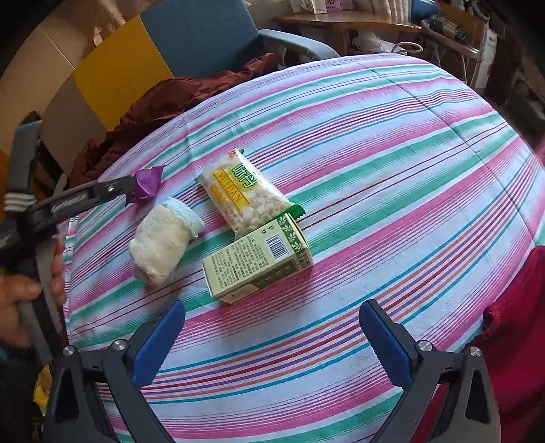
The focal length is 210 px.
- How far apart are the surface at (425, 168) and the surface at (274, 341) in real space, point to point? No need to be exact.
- 21 centimetres
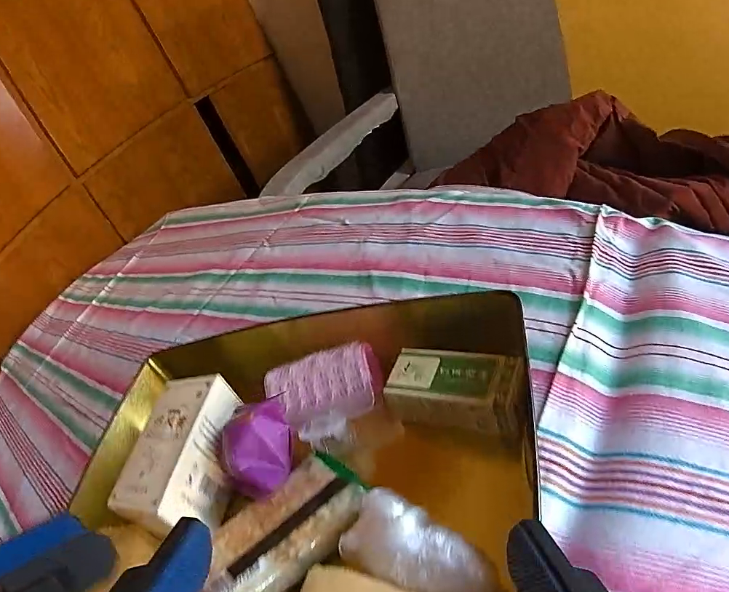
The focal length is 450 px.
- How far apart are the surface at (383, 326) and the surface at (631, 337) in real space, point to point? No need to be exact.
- 16 centimetres
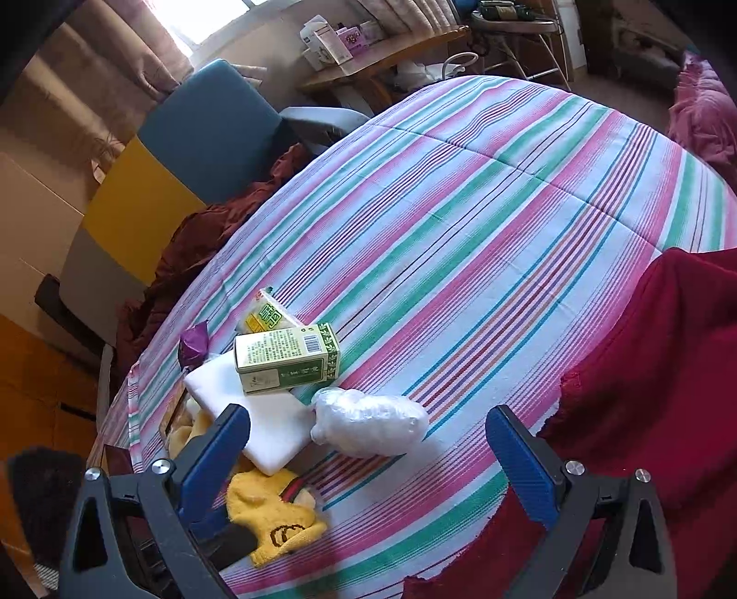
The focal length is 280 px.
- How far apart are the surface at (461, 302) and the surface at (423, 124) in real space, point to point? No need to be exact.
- 28 centimetres
